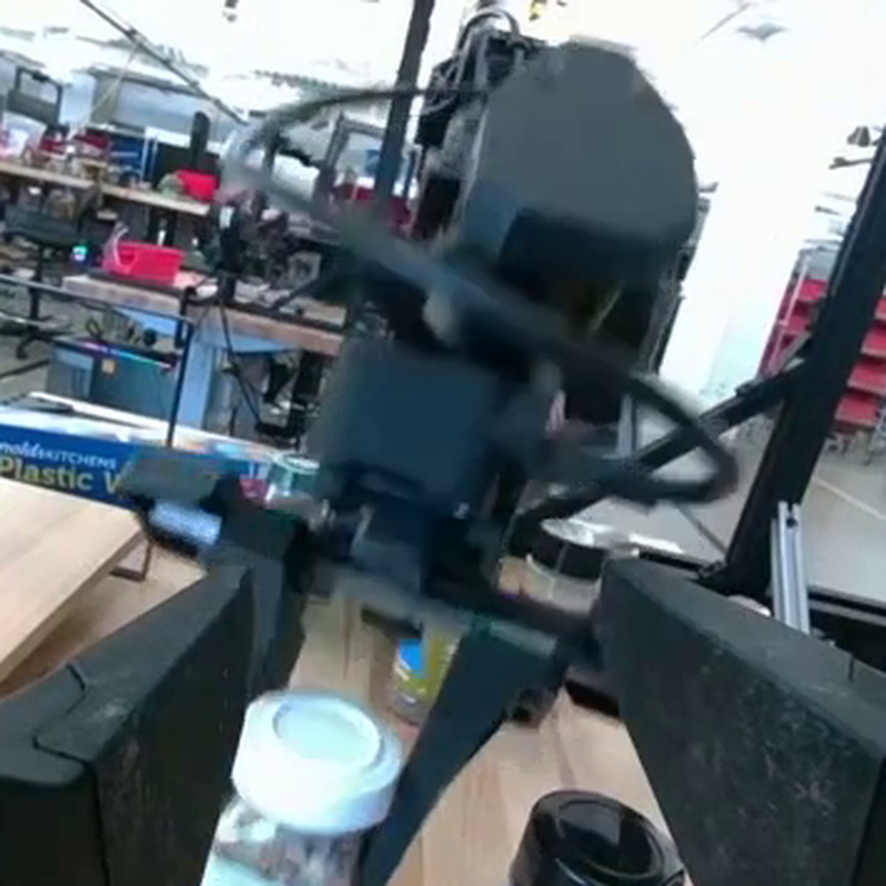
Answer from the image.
Turning the photo 90 degrees so its right edge becomes the bottom, would the black-lidded jar be below or above the gripper? -> below
For someone looking through this camera's viewfinder, is the black-lidded jar on their right or left? -> right
